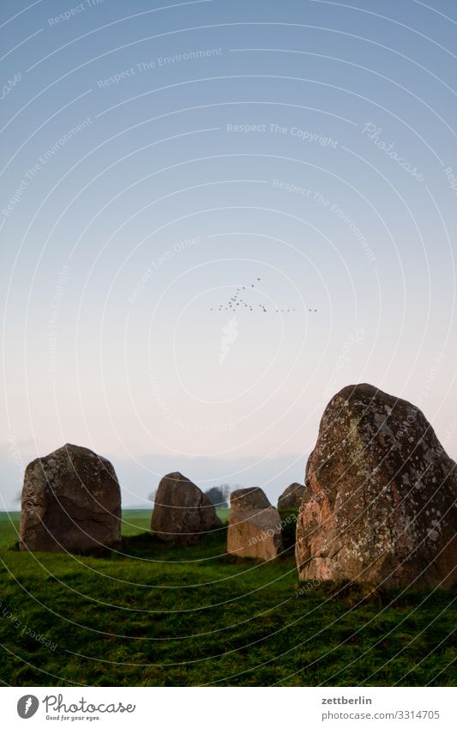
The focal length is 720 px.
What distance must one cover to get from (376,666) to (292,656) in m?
1.26

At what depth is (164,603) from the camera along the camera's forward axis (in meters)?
13.5

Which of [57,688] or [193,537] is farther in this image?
[193,537]

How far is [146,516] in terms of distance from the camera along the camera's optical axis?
50.1 meters

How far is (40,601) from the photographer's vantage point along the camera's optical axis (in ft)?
44.7

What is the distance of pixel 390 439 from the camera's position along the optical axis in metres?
14.8

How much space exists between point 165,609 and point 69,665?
262 centimetres

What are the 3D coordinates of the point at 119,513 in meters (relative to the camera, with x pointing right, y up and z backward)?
(-3.56, -4.86, -23.45)

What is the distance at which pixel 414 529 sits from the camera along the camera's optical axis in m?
13.9

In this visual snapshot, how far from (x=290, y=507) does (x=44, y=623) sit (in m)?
16.7

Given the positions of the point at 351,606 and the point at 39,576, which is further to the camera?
the point at 39,576

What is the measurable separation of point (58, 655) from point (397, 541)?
21.3 feet

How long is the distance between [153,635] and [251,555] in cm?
867

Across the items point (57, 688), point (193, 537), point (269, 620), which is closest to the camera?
point (57, 688)

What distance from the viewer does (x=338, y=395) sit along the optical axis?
15719 millimetres

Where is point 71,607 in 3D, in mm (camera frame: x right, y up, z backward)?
(-2918, -4512, -13320)

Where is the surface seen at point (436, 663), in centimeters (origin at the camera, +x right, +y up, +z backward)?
(306, -438, -1052)

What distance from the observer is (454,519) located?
14.7 metres

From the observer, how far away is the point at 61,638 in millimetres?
11992

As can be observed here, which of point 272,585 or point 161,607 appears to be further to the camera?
point 272,585

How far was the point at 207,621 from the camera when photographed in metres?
12.5

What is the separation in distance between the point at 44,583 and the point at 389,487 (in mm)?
7413

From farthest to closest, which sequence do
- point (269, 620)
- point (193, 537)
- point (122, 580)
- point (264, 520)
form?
point (193, 537)
point (264, 520)
point (122, 580)
point (269, 620)
